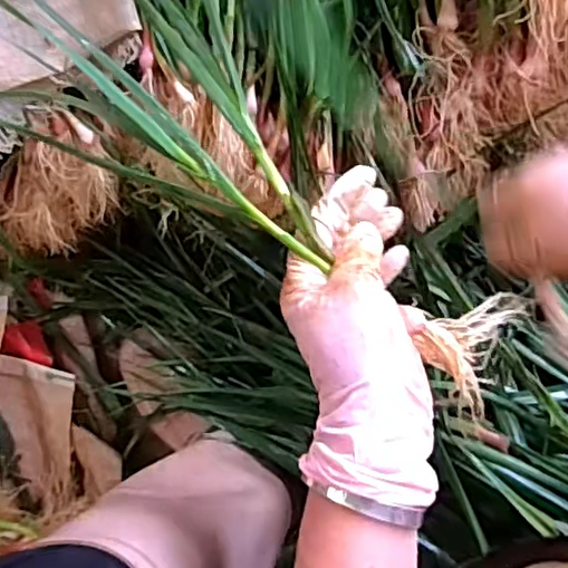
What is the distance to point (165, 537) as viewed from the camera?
1.452ft

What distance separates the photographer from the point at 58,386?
67.1 centimetres

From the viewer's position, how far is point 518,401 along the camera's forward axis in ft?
1.973

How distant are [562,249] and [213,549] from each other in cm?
28.9

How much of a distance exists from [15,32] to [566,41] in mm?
433

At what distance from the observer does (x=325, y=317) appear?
1.167ft

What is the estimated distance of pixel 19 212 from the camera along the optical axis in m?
0.599

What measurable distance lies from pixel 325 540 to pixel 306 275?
0.436ft

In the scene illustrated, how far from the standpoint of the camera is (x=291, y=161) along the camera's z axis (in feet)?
1.704

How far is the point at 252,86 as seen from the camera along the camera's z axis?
20.16 inches

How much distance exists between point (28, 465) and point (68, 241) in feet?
0.813

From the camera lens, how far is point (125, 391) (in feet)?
2.260

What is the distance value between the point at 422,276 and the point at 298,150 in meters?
0.162

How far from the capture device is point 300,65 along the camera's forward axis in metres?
0.503

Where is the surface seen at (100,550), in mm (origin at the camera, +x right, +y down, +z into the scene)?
(-108, 154, 407)

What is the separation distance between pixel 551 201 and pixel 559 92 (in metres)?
0.149

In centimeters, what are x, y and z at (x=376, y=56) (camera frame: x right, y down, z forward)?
(7.3, -18.2, 52.8)

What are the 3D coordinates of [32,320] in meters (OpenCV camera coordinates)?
(-0.265, 0.038, 0.697)
